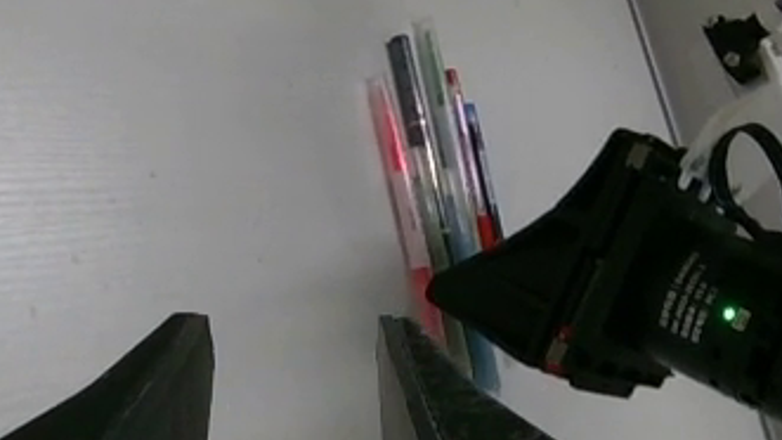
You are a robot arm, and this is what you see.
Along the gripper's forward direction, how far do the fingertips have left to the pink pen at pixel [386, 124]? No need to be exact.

249 mm

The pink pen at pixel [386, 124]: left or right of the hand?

Right

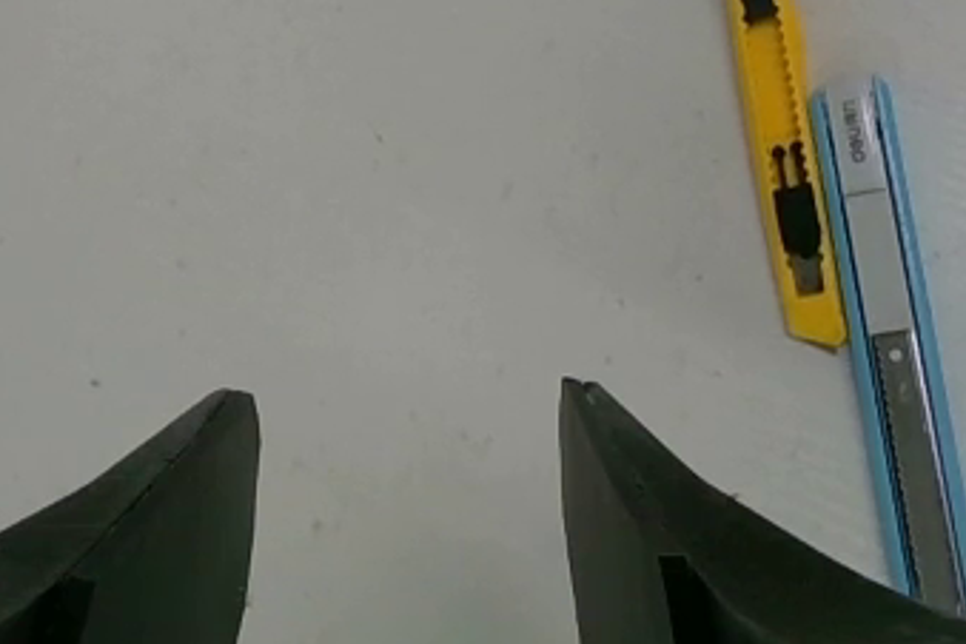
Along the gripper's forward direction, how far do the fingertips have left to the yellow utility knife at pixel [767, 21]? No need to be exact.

141 mm

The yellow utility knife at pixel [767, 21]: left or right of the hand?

Right

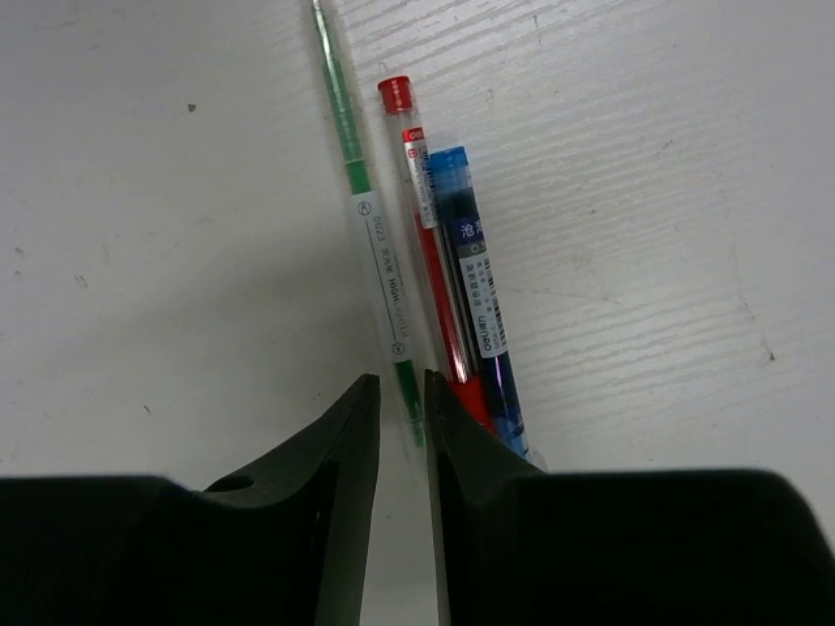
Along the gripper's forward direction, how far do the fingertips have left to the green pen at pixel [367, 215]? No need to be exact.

29 mm

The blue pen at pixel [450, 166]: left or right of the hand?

Right

